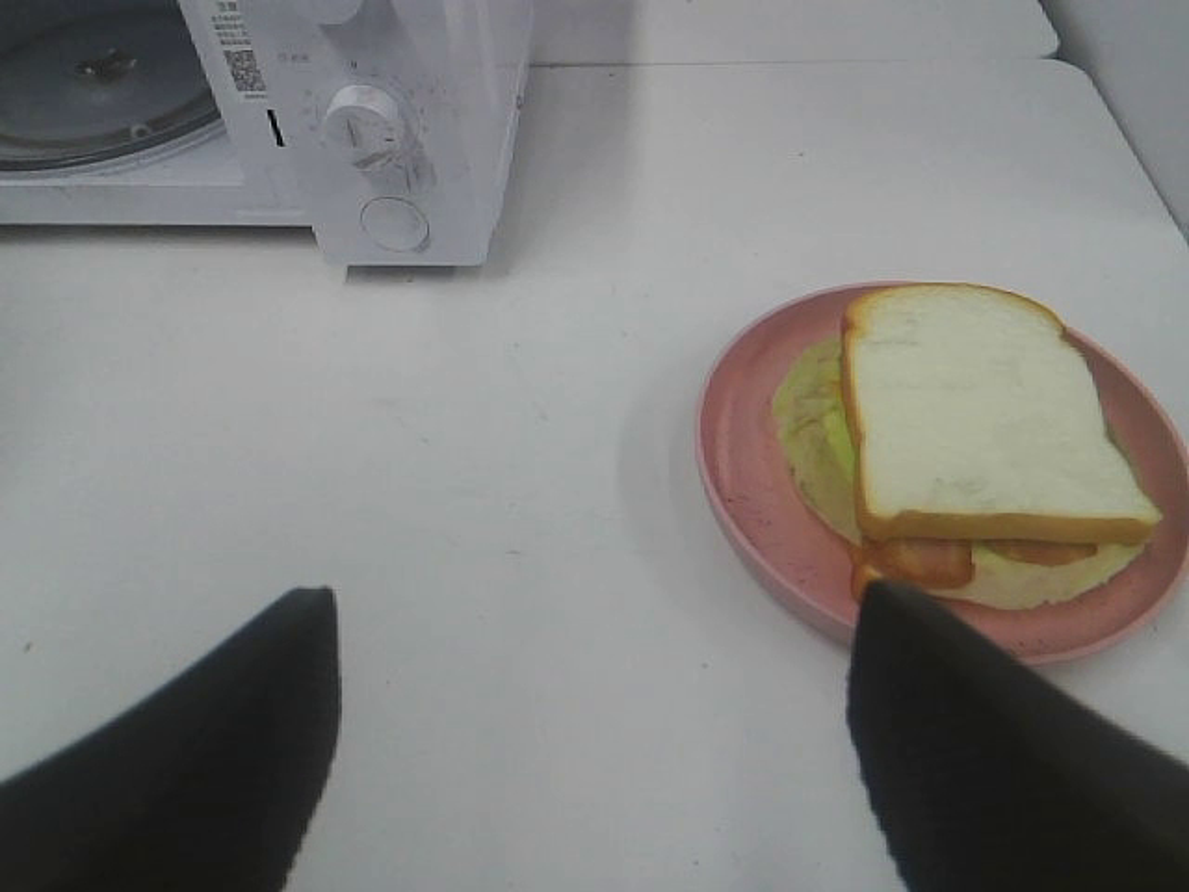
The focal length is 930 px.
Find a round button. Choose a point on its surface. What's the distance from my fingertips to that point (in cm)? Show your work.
Where the fingertips would meet: pixel (594, 651), depth ≈ 12.0 cm
Round button: pixel (394, 222), depth ≈ 50.5 cm
Forward = object depth − fingertip depth = 50.5 − 12.0 = 38.5 cm
Right of the fingertips ≈ -10.8 cm
Down from the fingertips ≈ -13.3 cm
Total distance = √(forward² + right² + down²) = √(38.5² + (-10.8)² + (-13.3)²) = 42.1 cm
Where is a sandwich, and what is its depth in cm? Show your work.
Position in the image: (942, 432)
Edge pixels: (873, 290), (1032, 607)
Apparent span = √((1032 − 873)² + (607 − 290)²) = 355 px
Actual span ≈ 15.8 cm
Distance from the camera = focal length × actual span / apparent span = 930 × 15.8 / 355 = 41.4 cm
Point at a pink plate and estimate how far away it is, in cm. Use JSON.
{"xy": [799, 558], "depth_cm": 40.5}
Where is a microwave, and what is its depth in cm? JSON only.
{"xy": [348, 119], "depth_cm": 43.9}
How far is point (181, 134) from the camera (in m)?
0.550
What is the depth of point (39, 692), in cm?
38.5
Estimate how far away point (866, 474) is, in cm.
37.5
